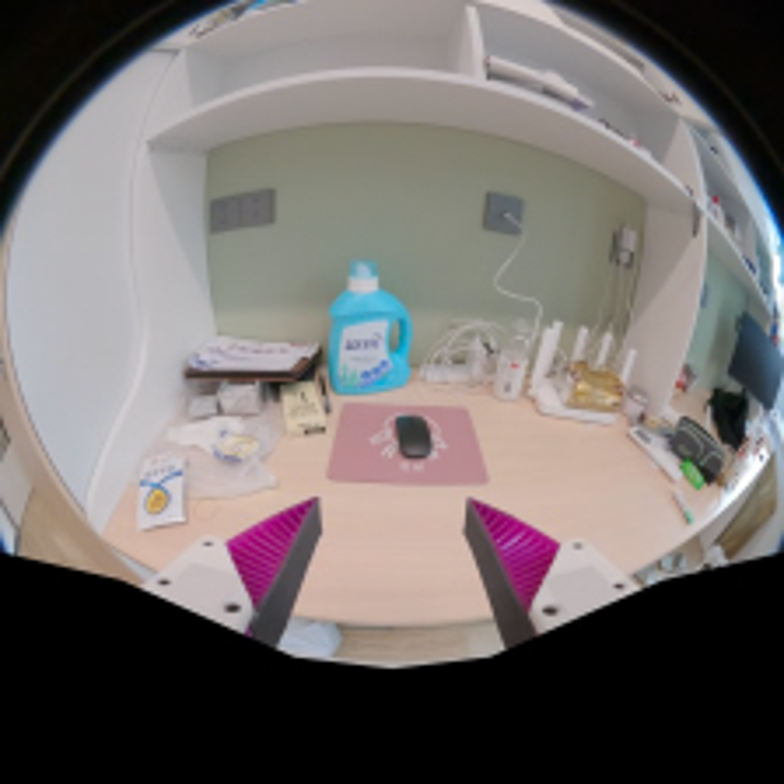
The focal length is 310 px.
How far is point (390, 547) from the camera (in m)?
0.363
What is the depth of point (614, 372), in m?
0.559
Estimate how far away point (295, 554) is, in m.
0.105
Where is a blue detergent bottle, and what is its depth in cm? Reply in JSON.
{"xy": [362, 362], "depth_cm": 62.1}
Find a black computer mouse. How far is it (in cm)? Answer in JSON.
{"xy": [414, 442], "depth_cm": 52.0}
